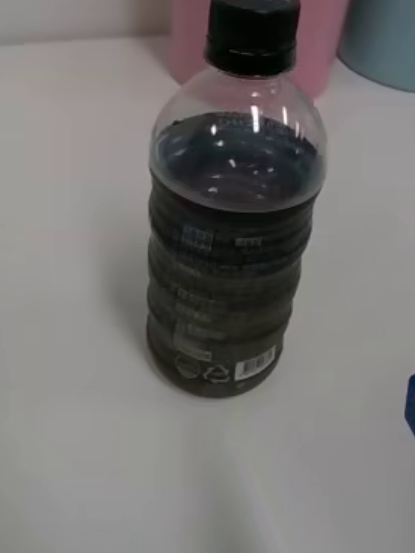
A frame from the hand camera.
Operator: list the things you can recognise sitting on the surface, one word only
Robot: bottle
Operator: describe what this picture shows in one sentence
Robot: a clear plastic bottle with a black cap and dark contents stands on a white surface, with pink and bluish objects behind it and a bit of something blue at the right edge.
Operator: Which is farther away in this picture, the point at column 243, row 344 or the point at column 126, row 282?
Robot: the point at column 126, row 282
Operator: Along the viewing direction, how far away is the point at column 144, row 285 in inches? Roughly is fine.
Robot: roughly 13 inches
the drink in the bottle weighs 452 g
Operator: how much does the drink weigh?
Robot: 452 g
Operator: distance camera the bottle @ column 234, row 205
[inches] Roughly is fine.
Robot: roughly 8 inches
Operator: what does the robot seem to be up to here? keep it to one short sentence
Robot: it looks like it may be reaching for something on the white surface, but no clear action is visible.
